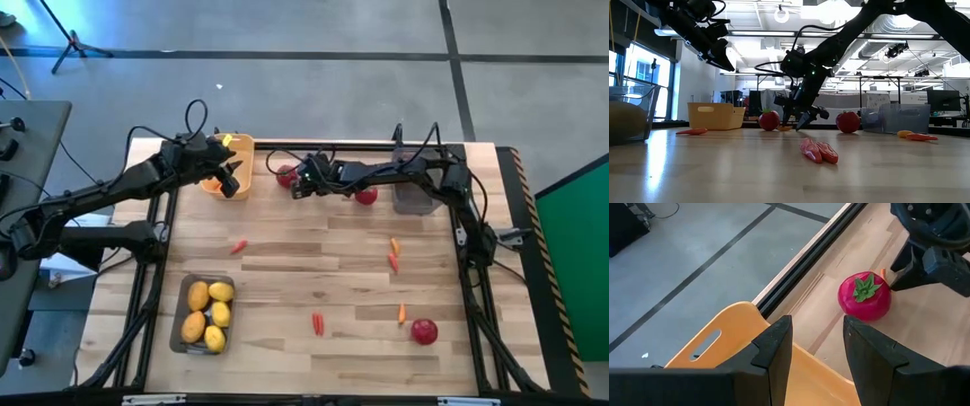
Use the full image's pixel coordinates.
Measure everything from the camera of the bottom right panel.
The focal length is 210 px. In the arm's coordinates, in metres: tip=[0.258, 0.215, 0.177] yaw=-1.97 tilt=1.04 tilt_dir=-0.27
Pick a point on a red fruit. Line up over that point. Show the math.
Red fruit: pixel (864, 296)
Where the gripper would land: (842, 398)
Gap right in the picture ~ 0.041 m
Gap up in the picture ~ 0.103 m
Picture right, in the arm's axes = (cos(yaw), sin(yaw)) = (cos(-1.97), sin(-1.97)) = (-0.389, -0.921)
Picture up, in the arm's axes = (-sin(yaw), cos(yaw)) = (0.921, -0.389)
Move = gap right * picture right + gap up * picture up = 0.041 * (-0.389, -0.921) + 0.103 * (0.921, -0.389) = (0.079, -0.078) m
Target = tip + move = (0.258, 0.215) + (0.079, -0.078) = (0.337, 0.137) m
Distance to move = sqrt(0.079**2 + (-0.078)**2) = 0.111 m
Lined up to begin with (within 0.02 m)? 0.111 >= 0.02, so no
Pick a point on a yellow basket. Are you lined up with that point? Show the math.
Yellow basket: pixel (731, 333)
Where the gripper would land: (842, 398)
Gap right in the picture ~ -0.133 m
Gap up in the picture ~ 0.076 m
Picture right, in the arm's axes = (cos(yaw), sin(yaw)) = (cos(-1.97), sin(-1.97)) = (-0.389, -0.921)
Picture up, in the arm's axes = (-sin(yaw), cos(yaw)) = (0.921, -0.389)
Move = gap right * picture right + gap up * picture up = -0.133 * (-0.389, -0.921) + 0.076 * (0.921, -0.389) = (0.122, 0.093) m
Target = tip + move = (0.258, 0.215) + (0.122, 0.093) = (0.380, 0.308) m
Distance to move = sqrt(0.122**2 + 0.093**2) = 0.153 m
Lined up (within 0.02 m)? 0.153 >= 0.02, so no
